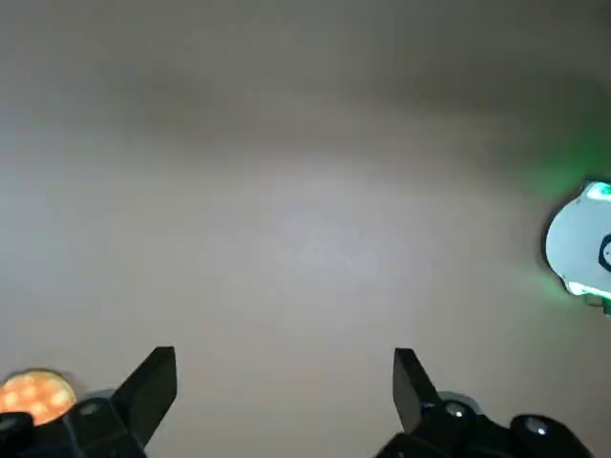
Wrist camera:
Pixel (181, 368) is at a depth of 543 mm.
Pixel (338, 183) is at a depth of 533 mm.
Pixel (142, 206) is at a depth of 495 mm.
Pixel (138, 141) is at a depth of 480 mm.
